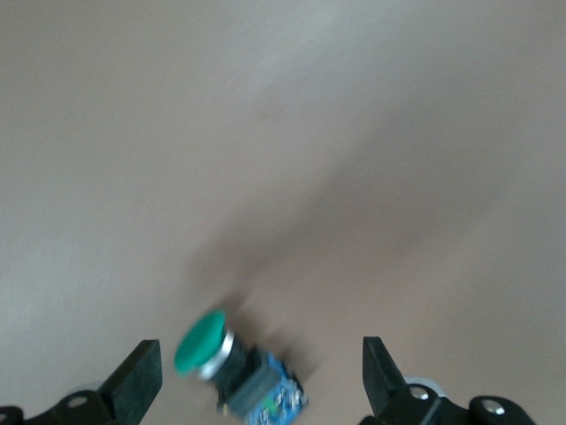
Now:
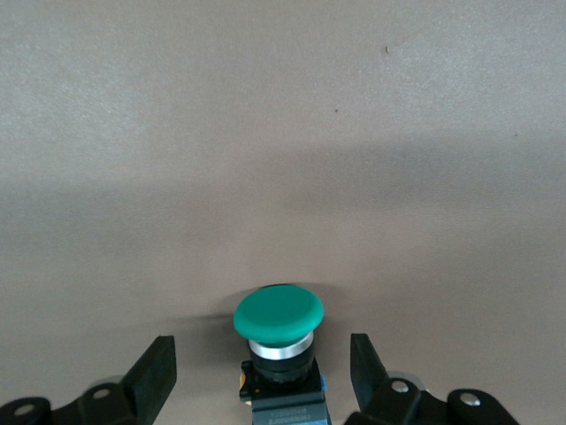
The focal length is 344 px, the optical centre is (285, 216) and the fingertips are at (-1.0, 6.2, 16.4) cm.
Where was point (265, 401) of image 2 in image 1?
[234, 395]
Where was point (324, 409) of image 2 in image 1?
[277, 372]
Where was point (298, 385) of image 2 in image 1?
[248, 369]
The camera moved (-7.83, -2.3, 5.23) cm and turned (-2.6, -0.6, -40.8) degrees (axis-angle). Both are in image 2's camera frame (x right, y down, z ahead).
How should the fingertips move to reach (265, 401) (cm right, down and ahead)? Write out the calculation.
Match in image 1: (234, 395)
Lens distortion: small
Corrected for the turn = (234, 395) rotated by (2.6, 0.6, 40.8) degrees = (141, 303)
Parallax in x = 141 - 265 = -124 px
Pixels from centre = 141 - 285 = -144 px
Depth = (focal length * move right - pixels from centre * move ahead) / parallax = (344 * (-7.83) - (-144) * 5.23) / (-124) = (-2693.52 - (-753.12)) / (-124) = -1940.4 / (-124) = 15.6 cm
Right of the camera = (x - centre x) * depth / focal length = (265 - 285) * 15.6 / 344 = -0.9 cm
Down from the camera = (y - centre y) * depth / focal length = (401 - 216) * 15.6 / 344 = 8.4 cm
From the fingertips = (right, down, depth) - fingertips = (-0.9, 8.4, 15.6) - (-1.0, 6.2, 16.4) = (0.1, 2.2, -0.8) cm
Between the fingers? no
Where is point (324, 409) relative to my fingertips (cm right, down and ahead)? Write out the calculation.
Match in image 1: (277, 372)
Lens distortion: small
Corrected for the turn = (277, 372) rotated by (2.6, 0.6, 40.8) degrees = (188, 314)
Parallax in x = 188 - 324 = -136 px
Pixels from centre = 188 - 285 = -97 px
Depth = (focal length * move right - pixels from centre * move ahead) / parallax = (344 * (-7.83) - (-97) * 5.23) / (-136) = (-2693.52 - (-507.31)) / (-136) = -2186.21 / (-136) = 16.1 cm
Right of the camera = (x - centre x) * depth / focal length = (324 - 285) * 16.1 / 344 = 1.8 cm
Down from the camera = (y - centre y) * depth / focal length = (409 - 216) * 16.1 / 344 = 9.0 cm
From the fingertips = (right, down, depth) - fingertips = (1.8, 9.0, 16.1) - (-1.0, 6.2, 16.4) = (2.8, 2.8, -0.3) cm
Between the fingers? no
